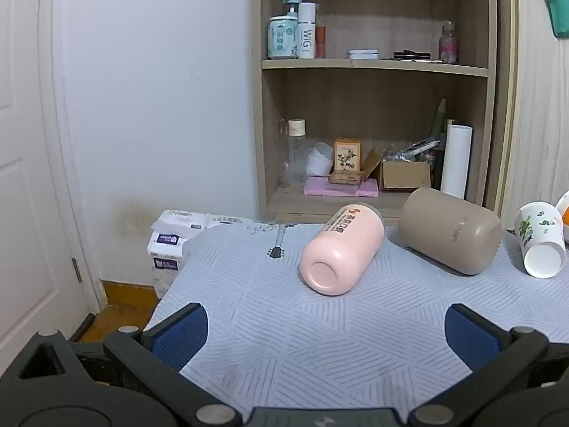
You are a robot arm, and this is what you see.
Moving a pointer rightward across the image, is the taupe cup at 452,231 reached after the pink cup at 343,249?
(A) yes
(B) no
Answer: (A)
Sweeping the pink cup at 343,249 closer to the taupe cup at 452,231: fingers go on which side of the pink cup at 343,249, right or left, in the camera view?
(A) left
(B) right
Answer: (A)
